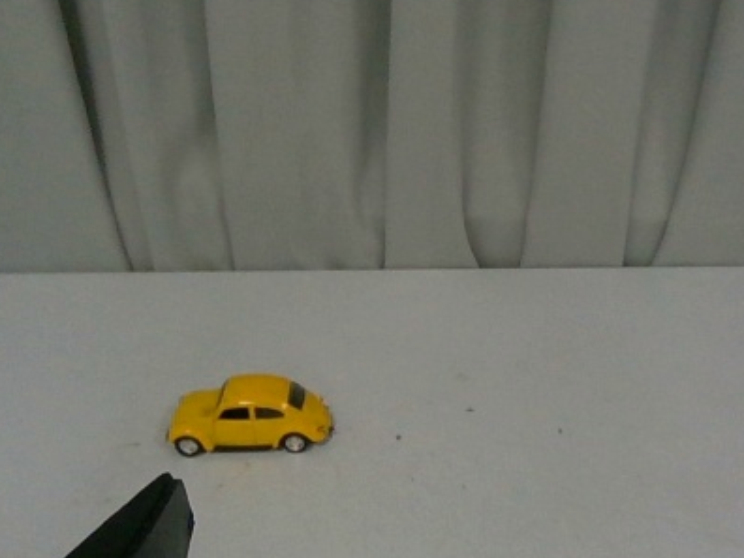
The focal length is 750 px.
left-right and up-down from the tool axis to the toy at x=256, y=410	Left: 9.5 cm / down: 21.4 cm
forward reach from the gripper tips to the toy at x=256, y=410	29.2 cm
